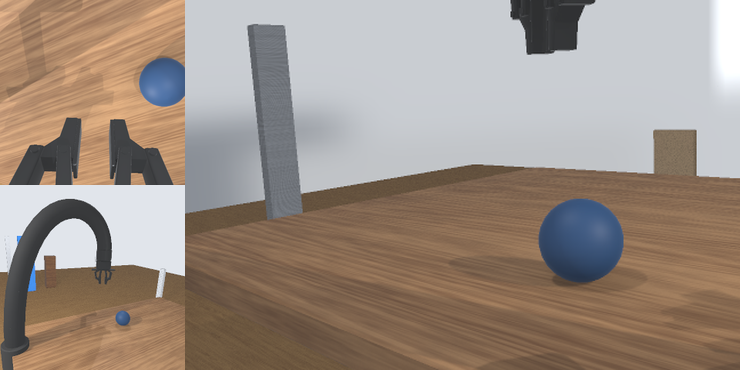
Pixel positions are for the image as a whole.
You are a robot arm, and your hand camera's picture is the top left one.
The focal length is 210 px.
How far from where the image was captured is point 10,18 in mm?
275

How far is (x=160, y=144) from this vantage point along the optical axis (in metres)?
0.431

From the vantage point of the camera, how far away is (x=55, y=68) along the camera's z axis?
0.320 m

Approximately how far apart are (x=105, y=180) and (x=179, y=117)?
10.52 inches

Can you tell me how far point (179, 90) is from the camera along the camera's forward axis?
258mm

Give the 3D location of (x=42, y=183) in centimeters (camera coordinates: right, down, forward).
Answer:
(-12.8, 23.2, 54.3)

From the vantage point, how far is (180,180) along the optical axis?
0.526 meters

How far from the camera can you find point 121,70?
12.52 inches

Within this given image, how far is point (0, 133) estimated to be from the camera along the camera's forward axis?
0.418 metres

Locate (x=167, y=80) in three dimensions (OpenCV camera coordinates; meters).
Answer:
(0.092, -0.015, 0.255)

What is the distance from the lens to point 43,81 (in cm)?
33.6
